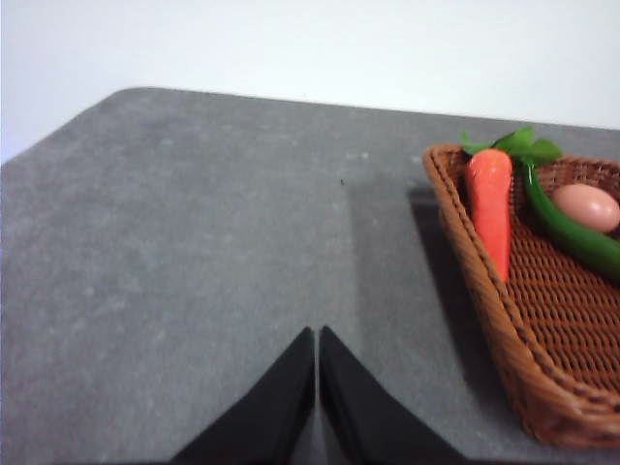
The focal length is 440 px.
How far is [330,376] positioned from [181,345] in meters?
0.20

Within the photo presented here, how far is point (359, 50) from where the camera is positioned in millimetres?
668

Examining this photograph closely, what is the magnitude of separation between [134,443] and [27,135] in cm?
70.1

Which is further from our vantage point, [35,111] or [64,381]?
[35,111]

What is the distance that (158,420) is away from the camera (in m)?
0.23

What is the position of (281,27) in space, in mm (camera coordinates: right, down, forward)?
(-53, -303, 650)

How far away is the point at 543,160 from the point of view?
40.8 centimetres

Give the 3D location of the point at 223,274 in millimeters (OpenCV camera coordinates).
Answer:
(-71, 31, 333)

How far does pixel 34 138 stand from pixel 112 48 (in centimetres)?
21.5

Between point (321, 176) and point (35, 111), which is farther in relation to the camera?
point (35, 111)

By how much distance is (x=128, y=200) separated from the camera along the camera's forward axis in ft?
1.34

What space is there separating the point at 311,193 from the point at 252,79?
0.33 metres

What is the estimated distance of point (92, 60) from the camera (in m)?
0.67

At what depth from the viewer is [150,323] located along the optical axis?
0.28 metres

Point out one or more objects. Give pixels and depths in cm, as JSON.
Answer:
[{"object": "red-orange carrot", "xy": [491, 207], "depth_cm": 35.2}, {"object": "pale egg-like ball", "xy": [586, 205], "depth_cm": 37.9}, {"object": "green pepper", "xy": [572, 237], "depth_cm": 35.7}, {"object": "brown wicker basket", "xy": [484, 292], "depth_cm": 24.4}]

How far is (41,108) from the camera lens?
71.1 centimetres

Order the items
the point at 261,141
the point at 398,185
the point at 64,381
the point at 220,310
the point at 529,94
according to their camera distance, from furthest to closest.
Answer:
the point at 529,94
the point at 261,141
the point at 398,185
the point at 220,310
the point at 64,381

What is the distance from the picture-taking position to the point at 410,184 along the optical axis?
1.614 ft
